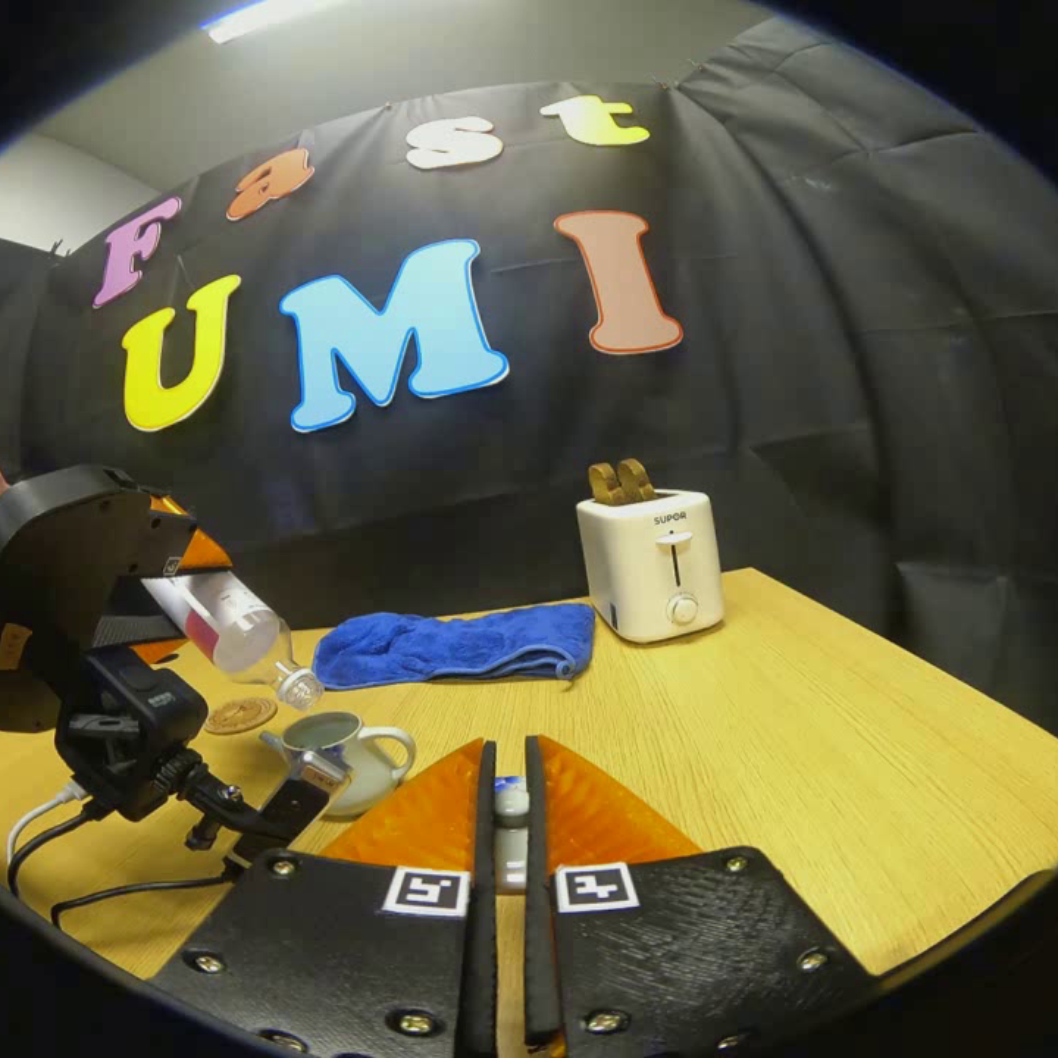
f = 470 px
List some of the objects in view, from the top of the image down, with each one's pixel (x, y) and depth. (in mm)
1. colorful letter: [431, 299]; 630 mm
2. colorful letter: [632, 319]; 620 mm
3. colorful letter: [150, 406]; 665 mm
4. white toaster: [653, 566]; 444 mm
5. blue towel: [553, 639]; 446 mm
6. round wooden coaster: [243, 714]; 412 mm
7. white ceramic mug: [341, 736]; 270 mm

